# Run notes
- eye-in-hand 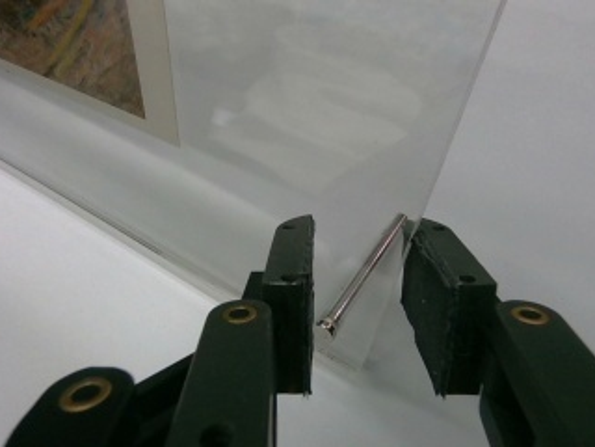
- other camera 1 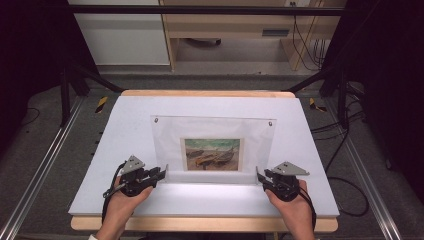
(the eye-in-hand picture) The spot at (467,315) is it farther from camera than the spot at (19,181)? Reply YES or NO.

NO

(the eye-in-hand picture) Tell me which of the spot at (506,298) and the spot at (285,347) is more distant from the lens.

the spot at (506,298)

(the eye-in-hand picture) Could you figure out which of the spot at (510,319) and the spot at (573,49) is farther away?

the spot at (573,49)

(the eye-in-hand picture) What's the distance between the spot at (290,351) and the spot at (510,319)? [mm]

41 mm

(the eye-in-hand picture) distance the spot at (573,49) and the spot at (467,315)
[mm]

236 mm

